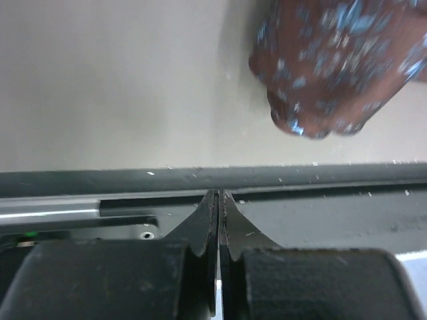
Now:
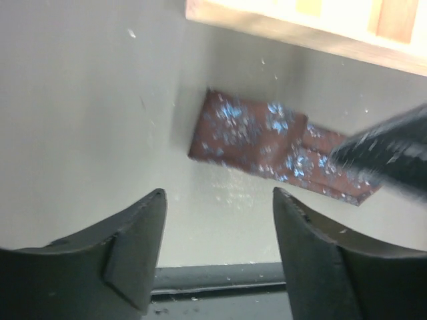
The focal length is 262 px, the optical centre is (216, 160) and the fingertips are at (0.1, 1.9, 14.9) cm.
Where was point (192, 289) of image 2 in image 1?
[238, 190]
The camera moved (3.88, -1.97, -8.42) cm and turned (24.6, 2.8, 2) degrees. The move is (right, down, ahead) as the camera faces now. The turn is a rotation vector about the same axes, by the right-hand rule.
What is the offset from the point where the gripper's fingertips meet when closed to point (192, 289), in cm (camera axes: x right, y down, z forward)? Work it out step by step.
In image 1: (238, 190)
Lens distortion: small
Without the rotation = (238, 190) rotated by (-24.6, -2.8, -2) degrees = (231, 317)
Parallax in x = 231 − 192 = 39 px
Pixels from centre = 231 − 216 = 15 px
Depth = (focal length × move right − pixels from centre × move ahead) ÷ parallax = (262 × 3.88 − 15 × (-8.42)) ÷ 39 = (1016.56 − (-126.3)) ÷ 39 = 1142.86 ÷ 39 = 29.3 cm
Right of the camera ≈ -2.8 cm
Down from the camera ≈ 14.6 cm
From the fingertips = (right, down, depth) − fingertips = (-2.8, 14.6, 29.3) − (0.1, 1.9, 14.9) = (-2.9, 12.7, 14.4) cm
Would the fingertips close on that exact spot? no
